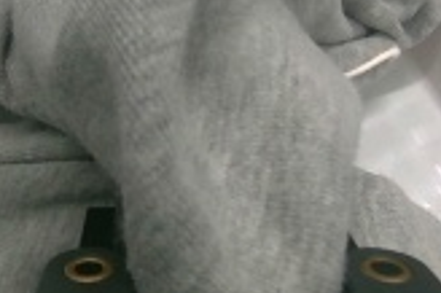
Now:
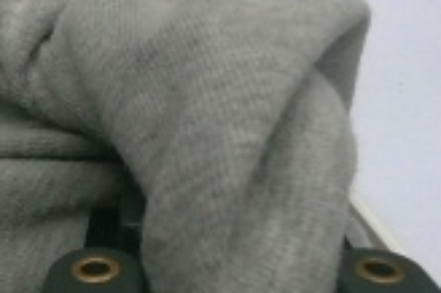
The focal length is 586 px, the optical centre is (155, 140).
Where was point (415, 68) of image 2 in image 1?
out of view
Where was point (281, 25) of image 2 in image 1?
moved
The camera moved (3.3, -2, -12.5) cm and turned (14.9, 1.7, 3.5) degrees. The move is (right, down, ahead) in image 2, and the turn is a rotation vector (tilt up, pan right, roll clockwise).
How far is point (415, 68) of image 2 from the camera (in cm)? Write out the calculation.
Same point in image 1: out of view, so can't triangulate
Depth by eye: about 43.3 cm
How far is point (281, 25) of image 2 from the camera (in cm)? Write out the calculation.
Same point in image 1: it moved, so can't triangulate
Depth by eye: about 8.5 cm
